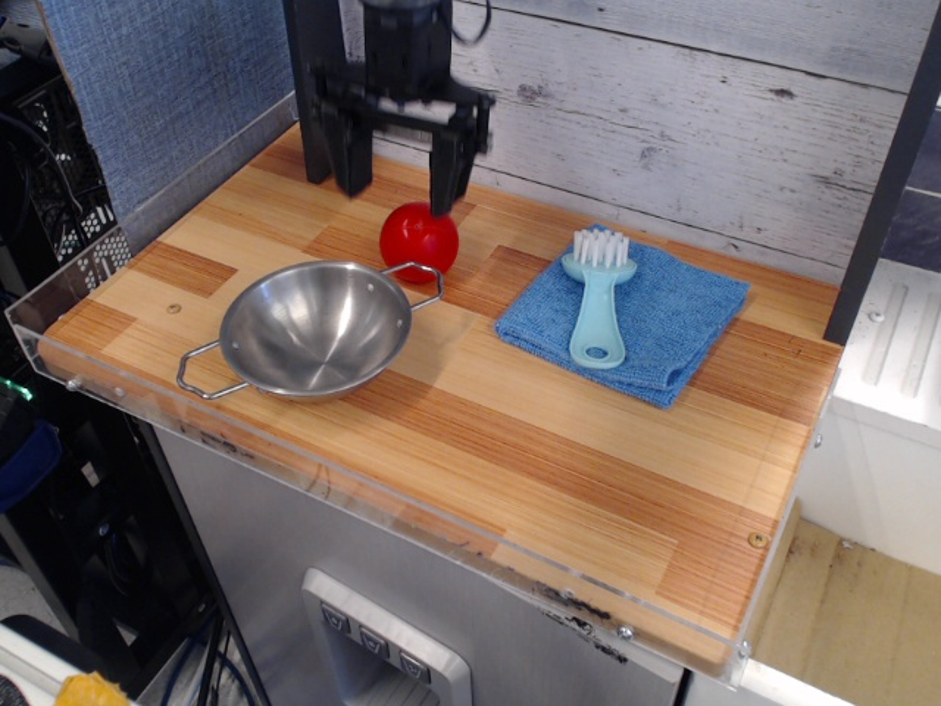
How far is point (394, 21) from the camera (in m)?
0.427
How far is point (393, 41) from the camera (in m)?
0.434
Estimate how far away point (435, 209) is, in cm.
48.0
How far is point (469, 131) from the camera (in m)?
0.459
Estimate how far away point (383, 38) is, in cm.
43.5
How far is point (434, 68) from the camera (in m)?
0.459
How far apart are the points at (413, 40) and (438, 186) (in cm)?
7.5
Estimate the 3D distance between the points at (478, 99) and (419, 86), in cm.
3.0
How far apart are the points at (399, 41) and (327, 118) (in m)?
0.062
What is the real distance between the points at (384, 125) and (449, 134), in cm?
4.2
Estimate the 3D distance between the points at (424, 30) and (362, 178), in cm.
9.9
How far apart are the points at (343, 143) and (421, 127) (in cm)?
4.5
